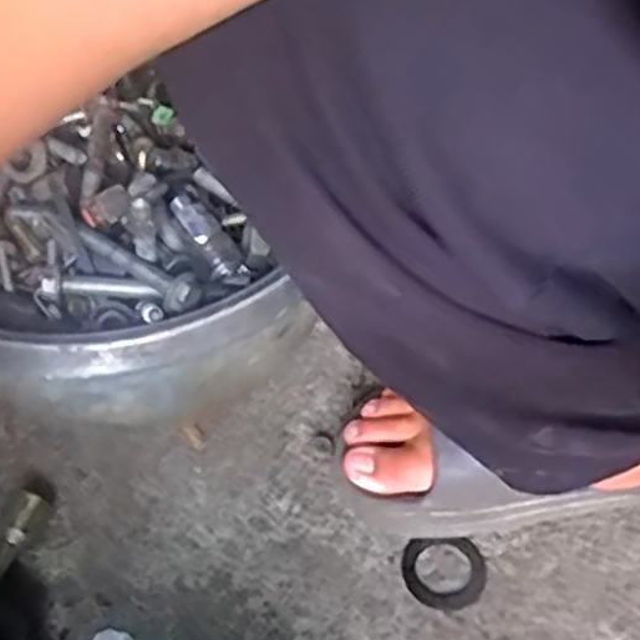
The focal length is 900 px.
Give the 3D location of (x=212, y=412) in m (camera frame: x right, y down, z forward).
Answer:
(-0.078, 0.067, 0.644)

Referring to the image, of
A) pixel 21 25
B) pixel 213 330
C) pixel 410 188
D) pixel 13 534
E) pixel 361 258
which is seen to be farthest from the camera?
pixel 13 534

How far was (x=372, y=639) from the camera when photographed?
554 mm

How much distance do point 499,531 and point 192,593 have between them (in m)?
0.206

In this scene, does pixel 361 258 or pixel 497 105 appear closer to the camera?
pixel 497 105

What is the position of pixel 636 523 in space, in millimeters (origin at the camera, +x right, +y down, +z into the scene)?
(210, 137, 609)

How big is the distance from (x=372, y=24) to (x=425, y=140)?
0.036 metres

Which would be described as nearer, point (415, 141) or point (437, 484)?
point (415, 141)

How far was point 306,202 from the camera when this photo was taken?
288 mm

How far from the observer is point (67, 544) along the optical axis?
1.914 ft

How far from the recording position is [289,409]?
65.3 centimetres

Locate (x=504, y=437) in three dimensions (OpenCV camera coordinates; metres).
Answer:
(0.088, 0.057, 0.434)

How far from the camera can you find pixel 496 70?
0.250 meters

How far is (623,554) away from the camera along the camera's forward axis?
0.597 metres

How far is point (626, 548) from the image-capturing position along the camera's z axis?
600 mm

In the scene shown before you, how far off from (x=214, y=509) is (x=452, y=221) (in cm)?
38.2

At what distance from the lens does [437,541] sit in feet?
1.939

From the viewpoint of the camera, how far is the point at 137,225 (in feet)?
1.620

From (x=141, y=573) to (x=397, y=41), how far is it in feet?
1.407

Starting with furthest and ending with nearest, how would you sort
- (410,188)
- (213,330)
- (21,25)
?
(213,330) → (410,188) → (21,25)

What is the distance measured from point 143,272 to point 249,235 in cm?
7.2

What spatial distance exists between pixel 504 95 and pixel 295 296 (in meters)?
0.264

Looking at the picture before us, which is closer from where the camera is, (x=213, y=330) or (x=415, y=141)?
(x=415, y=141)
